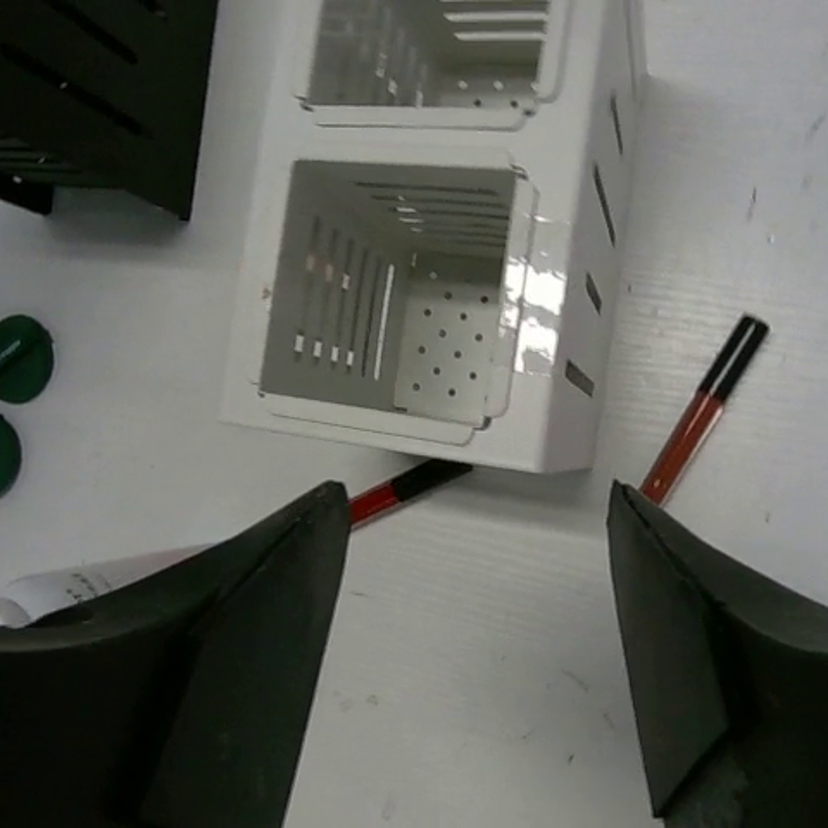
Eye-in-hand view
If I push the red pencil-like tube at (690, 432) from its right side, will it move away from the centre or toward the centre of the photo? toward the centre
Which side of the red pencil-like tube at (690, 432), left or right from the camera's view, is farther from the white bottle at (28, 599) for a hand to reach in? right
